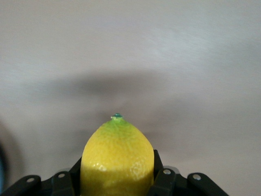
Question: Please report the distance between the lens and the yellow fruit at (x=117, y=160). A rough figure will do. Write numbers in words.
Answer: Eleven centimetres

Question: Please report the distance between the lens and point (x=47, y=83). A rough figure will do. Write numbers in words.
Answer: Twenty-one centimetres

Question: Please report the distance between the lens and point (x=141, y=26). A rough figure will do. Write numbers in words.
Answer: Nineteen centimetres

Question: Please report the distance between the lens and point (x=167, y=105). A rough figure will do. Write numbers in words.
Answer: Twenty-one centimetres

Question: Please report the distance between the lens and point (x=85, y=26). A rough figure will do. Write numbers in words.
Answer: Twenty centimetres

